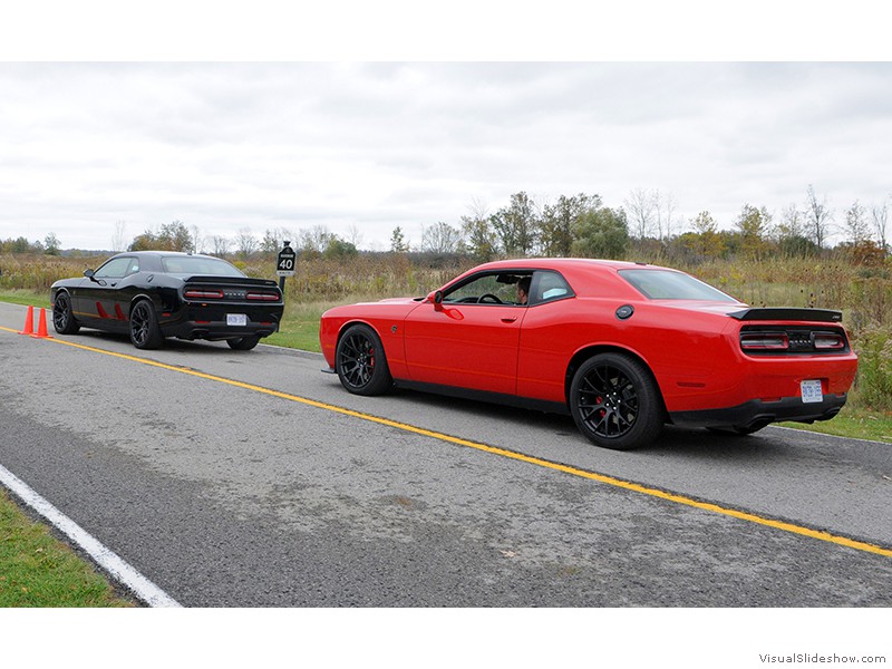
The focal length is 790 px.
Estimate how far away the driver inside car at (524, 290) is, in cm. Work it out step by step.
Endpoints: (525, 276), (520, 304)
Actual size: about 25.0 cm
Apparent size = sqrt((525 - 520)^2 + (304 - 276)^2) = 28 px
Depth = focal length * actual size / apparent size = 790 * 25.0 / 28 = 705.4 cm
